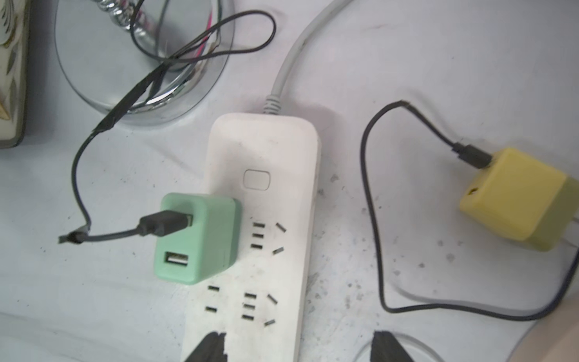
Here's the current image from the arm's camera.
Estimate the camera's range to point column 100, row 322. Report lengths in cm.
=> 21.9
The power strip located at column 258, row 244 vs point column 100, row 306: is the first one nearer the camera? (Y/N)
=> Y
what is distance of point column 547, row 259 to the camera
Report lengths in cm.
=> 15.4
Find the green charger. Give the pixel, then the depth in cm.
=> column 195, row 241, 12.8 centimetres
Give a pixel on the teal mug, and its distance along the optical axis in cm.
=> Not in frame
